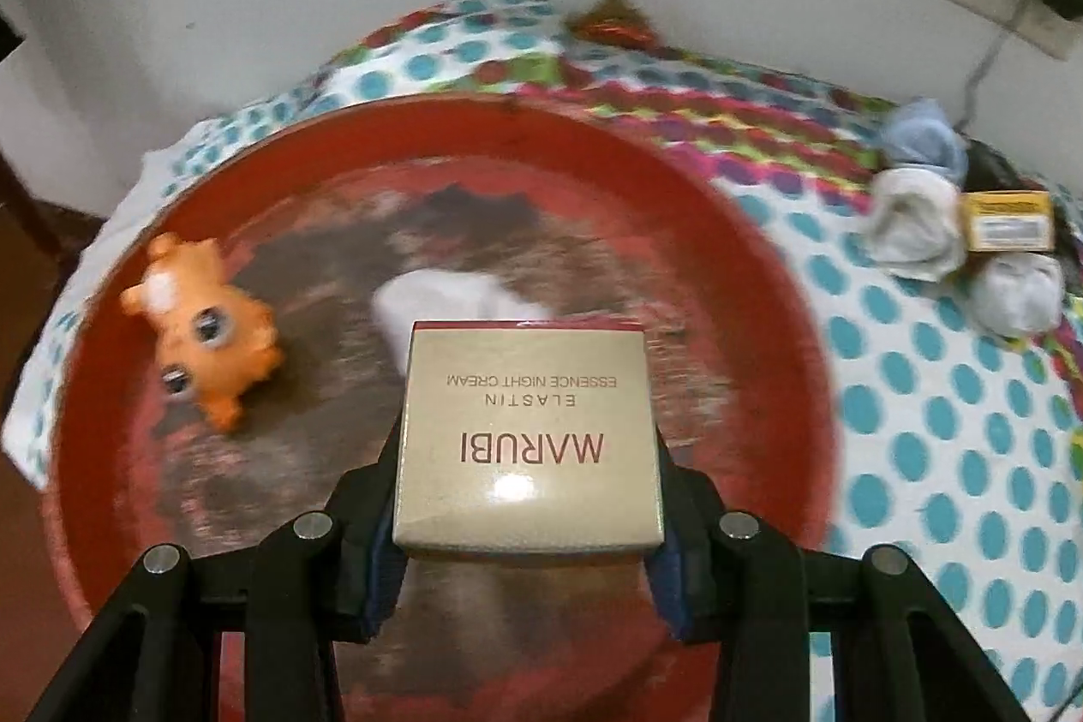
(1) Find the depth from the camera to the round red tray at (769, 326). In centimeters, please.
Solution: 19.7 cm.
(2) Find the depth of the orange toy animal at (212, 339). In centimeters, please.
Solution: 17.4 cm.
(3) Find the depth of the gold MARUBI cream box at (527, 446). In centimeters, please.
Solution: 8.2 cm.
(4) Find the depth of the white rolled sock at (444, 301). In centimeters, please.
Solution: 19.3 cm.
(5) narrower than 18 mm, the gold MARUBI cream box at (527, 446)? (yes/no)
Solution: no
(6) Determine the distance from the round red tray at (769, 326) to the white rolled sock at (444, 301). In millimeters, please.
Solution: The distance is about 129 mm.
